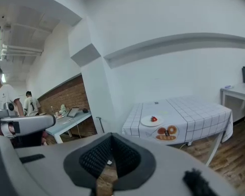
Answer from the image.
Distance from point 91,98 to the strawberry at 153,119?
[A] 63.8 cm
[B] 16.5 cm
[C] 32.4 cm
A
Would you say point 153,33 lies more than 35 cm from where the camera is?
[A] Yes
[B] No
A
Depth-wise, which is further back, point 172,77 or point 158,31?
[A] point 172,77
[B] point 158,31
A
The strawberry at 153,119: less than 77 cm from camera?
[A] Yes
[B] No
A
